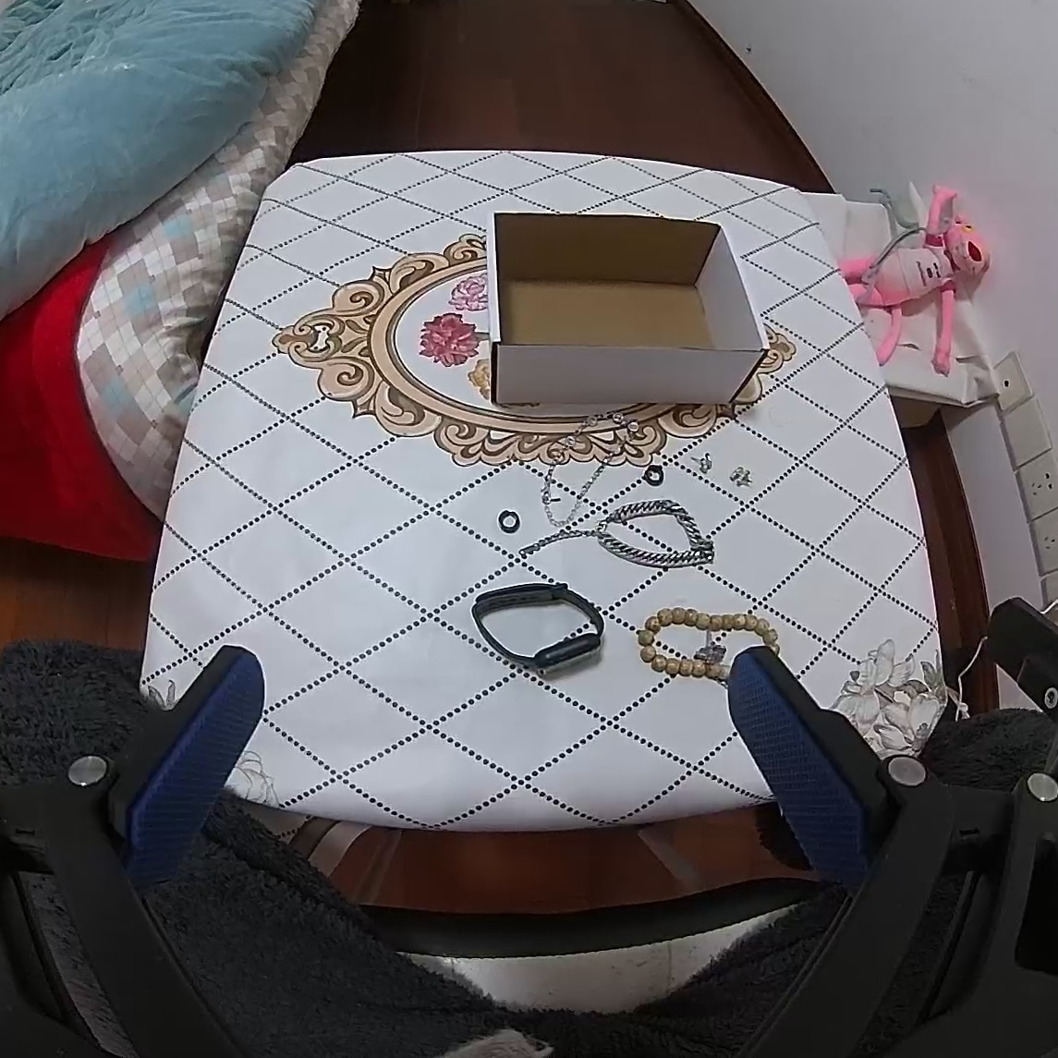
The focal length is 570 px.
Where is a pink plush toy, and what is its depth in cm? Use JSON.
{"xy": [891, 280], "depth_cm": 73.0}
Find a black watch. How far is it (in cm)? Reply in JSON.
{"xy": [577, 647], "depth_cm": 31.9}
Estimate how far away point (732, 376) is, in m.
0.35
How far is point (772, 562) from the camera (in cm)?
34.8
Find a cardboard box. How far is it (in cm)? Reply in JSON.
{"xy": [603, 309], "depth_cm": 41.8}
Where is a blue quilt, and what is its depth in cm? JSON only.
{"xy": [74, 109], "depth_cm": 32.3}
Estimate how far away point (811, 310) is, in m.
0.43
